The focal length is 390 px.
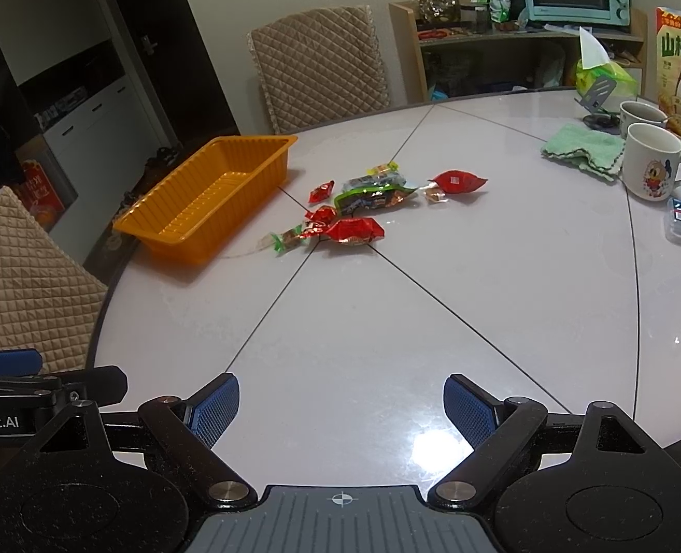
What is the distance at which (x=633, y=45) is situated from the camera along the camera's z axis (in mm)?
921

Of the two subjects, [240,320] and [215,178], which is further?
[215,178]

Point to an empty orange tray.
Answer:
(211, 203)

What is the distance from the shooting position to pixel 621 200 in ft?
1.348

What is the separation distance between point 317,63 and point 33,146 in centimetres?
182.9

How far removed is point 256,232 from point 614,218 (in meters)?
0.486

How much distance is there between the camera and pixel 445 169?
54.5 cm

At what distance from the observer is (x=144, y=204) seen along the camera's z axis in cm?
58.9

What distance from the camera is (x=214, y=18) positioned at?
122.4 centimetres

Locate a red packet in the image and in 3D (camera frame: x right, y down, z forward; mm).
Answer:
(356, 230), at (18, -53, 444)

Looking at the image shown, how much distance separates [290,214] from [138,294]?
256mm

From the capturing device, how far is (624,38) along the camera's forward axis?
0.885 metres

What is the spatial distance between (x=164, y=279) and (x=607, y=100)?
0.785 m

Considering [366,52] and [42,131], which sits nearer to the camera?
[366,52]

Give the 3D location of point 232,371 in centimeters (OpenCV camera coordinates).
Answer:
(-11.1, 9.7, 38.0)

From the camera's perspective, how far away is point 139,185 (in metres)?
2.615

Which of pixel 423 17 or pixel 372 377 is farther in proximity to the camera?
pixel 423 17

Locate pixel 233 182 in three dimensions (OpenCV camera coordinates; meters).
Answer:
(-0.194, -0.171, 0.672)

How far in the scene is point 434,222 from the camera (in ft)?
1.522

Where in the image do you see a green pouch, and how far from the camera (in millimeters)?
[374,198], 489 millimeters
